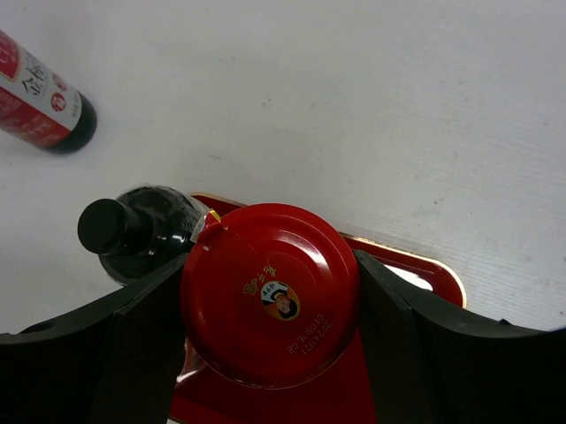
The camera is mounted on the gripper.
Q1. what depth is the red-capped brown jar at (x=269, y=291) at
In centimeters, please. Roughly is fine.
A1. Approx. 12 cm

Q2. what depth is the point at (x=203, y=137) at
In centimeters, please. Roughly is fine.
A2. Approx. 32 cm

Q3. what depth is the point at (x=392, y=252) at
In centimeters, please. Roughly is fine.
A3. Approx. 26 cm

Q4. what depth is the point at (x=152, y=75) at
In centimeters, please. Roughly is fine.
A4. Approx. 34 cm

